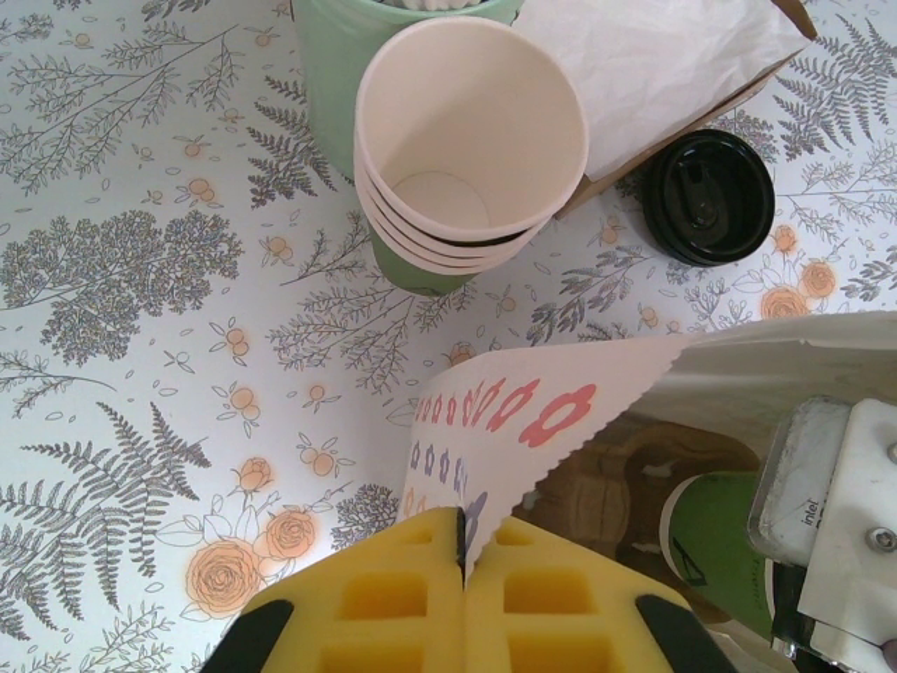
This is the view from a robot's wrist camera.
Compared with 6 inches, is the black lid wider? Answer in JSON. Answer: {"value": false}
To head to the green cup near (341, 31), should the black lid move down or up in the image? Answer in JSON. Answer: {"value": "up"}
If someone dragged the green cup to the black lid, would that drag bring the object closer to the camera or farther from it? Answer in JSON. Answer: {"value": "farther"}
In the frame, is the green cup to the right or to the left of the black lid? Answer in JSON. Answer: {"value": "left"}
